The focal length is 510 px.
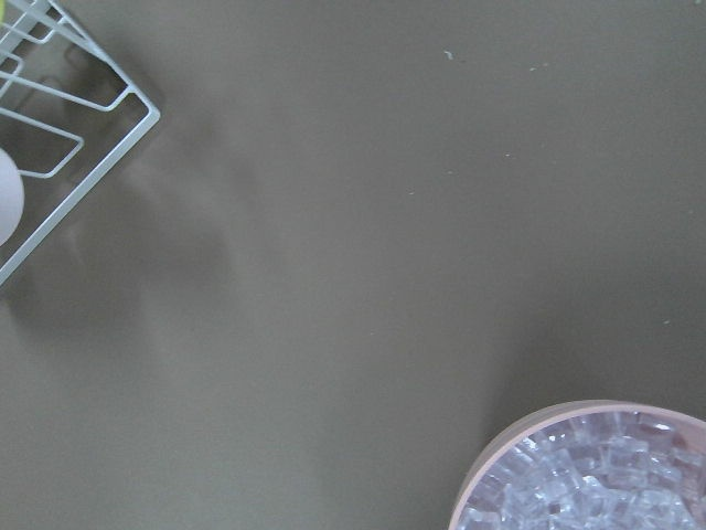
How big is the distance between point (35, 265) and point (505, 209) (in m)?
0.374

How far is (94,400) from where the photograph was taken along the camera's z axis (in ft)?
1.357

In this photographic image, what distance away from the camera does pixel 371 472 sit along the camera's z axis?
391 mm

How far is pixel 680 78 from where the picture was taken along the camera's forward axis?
360 millimetres

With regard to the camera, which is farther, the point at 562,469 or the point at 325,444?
the point at 325,444

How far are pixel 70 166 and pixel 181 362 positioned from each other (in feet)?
0.590

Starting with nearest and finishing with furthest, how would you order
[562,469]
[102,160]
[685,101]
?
[562,469] → [685,101] → [102,160]

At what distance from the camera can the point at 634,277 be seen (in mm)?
367

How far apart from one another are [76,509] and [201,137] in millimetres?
318

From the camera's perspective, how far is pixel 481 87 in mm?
375

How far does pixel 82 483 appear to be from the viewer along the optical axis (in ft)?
1.367

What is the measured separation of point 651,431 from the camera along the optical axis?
0.315 metres

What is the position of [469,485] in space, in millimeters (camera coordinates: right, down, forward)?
(66, 123, 291)

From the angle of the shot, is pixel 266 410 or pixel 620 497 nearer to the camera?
pixel 620 497

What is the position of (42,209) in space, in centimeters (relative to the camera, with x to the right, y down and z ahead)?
(-25.0, -4.7, 41.2)

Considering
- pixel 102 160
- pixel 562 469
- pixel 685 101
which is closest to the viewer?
pixel 562 469

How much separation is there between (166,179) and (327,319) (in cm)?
16.8

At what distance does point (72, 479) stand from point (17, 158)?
0.265 meters

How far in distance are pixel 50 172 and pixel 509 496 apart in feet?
1.334

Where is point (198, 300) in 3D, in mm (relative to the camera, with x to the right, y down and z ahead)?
(-122, 26, 402)

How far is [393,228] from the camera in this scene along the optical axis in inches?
15.13

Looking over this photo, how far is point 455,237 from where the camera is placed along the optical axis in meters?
0.380
